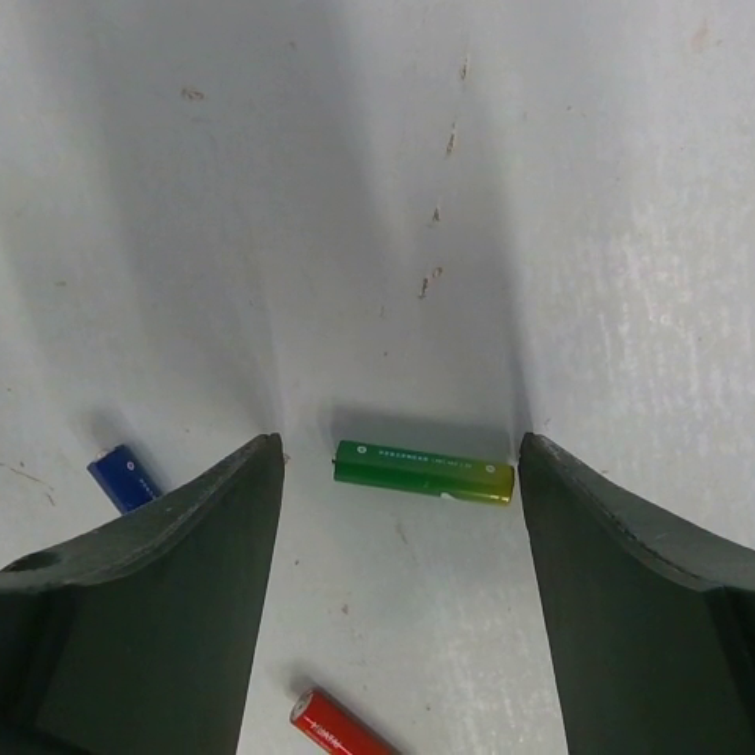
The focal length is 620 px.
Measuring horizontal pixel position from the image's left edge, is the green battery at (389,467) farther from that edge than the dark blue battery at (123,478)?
yes
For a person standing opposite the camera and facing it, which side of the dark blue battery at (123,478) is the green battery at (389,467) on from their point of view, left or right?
left
